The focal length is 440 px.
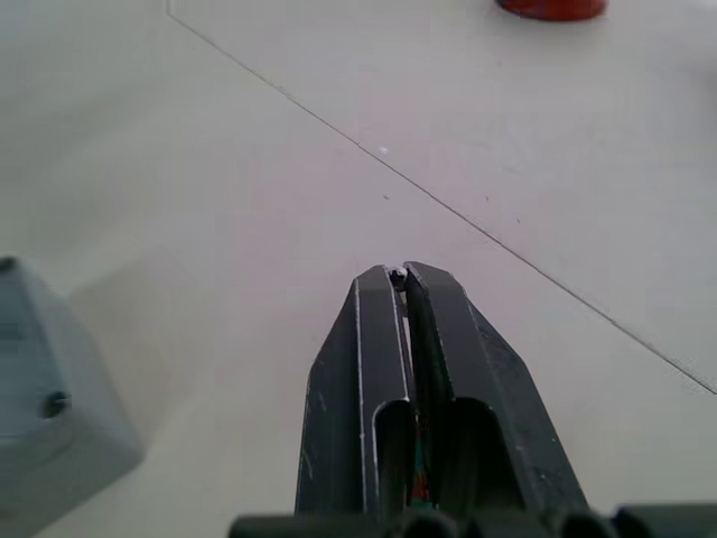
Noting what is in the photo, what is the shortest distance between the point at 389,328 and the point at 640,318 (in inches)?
7.05

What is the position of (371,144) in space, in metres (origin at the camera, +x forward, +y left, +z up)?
(0.285, -0.009, 0.079)

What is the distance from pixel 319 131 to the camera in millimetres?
296

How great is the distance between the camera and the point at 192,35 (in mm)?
398

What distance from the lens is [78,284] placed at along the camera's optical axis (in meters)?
0.219

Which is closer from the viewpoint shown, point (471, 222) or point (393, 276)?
point (393, 276)

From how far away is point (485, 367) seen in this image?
0.064 m

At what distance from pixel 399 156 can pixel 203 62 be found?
0.207 m

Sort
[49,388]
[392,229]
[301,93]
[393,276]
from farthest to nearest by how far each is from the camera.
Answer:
[301,93] → [392,229] → [49,388] → [393,276]

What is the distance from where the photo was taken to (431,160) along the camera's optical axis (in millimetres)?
273

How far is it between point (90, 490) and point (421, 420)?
0.149 meters

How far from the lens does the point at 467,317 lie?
7.1 centimetres

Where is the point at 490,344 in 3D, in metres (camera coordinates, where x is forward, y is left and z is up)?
(0.068, -0.020, -0.012)

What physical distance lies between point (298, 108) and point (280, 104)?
1.5 centimetres

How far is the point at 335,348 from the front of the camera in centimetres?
6.9

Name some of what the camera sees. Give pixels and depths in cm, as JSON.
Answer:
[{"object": "tiny screw", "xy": [397, 276], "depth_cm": 8.8}]

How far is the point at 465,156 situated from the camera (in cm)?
27.6

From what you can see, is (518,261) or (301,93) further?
(301,93)
